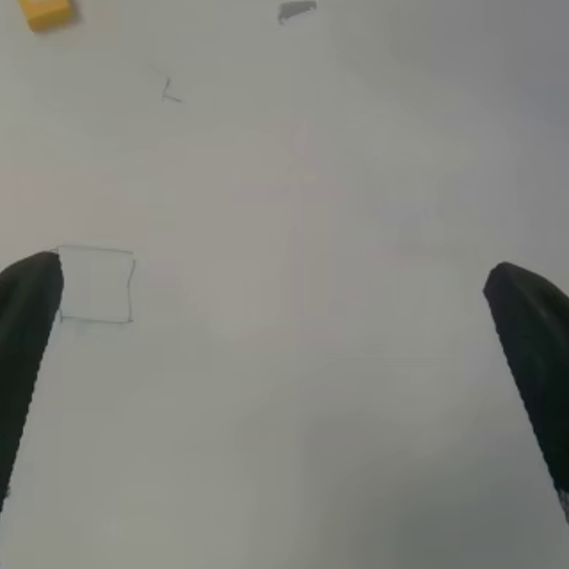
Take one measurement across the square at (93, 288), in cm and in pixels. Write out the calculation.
True size ≈ 4.9 cm
Edge pixels: (91, 321), (96, 247)
Size in pixels = √((96 - 91)² + (321 - 247)²) = 74 px
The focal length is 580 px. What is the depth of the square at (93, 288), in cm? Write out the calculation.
Depth = focal length · true size / size in pixels = 580 · 4.9 / 74 = 38.4 cm
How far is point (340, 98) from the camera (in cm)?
39.6
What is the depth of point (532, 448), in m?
0.40
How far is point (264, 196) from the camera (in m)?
0.39
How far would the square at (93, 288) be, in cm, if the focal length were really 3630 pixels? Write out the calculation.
Depth = focal length · true size / size in pixels = 3630 · 4.9 / 74 = 240.4 cm
